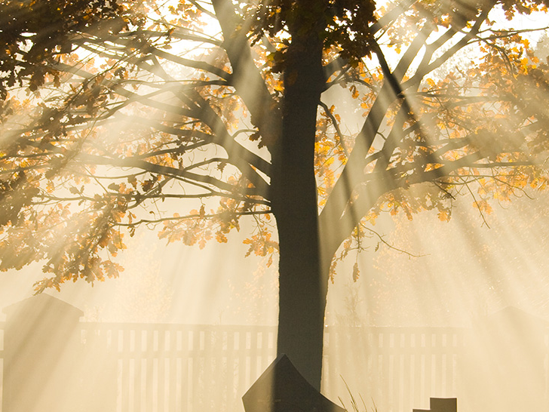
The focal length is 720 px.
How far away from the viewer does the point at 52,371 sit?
9955 millimetres

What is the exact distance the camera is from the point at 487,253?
22802 mm

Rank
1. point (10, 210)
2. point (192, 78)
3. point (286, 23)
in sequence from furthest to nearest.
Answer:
point (192, 78)
point (10, 210)
point (286, 23)

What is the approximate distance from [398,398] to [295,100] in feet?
24.2

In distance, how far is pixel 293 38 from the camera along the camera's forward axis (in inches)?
215

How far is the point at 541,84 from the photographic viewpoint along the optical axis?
5.38 meters

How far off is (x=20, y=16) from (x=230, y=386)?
25.7 ft

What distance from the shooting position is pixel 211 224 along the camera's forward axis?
8408 millimetres

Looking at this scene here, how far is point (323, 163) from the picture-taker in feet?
27.8

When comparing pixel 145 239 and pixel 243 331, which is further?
pixel 145 239

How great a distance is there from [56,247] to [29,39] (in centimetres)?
280

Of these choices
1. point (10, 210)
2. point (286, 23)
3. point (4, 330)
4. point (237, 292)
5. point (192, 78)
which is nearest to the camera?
point (286, 23)

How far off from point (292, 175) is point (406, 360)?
6.81m

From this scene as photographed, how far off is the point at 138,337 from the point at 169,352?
514mm

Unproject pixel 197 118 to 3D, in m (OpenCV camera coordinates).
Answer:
(-0.69, -0.79, 6.58)

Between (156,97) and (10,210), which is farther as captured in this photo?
(156,97)

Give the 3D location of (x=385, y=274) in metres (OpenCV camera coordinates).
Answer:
(3.29, 2.02, 21.06)

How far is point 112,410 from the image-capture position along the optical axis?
10.7m

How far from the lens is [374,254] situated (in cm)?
2177

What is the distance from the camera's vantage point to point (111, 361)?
10.6 meters

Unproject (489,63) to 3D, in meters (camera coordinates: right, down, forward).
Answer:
(2.00, -1.33, 6.60)

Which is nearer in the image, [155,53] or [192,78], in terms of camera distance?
[155,53]

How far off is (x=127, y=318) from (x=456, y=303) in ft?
35.9
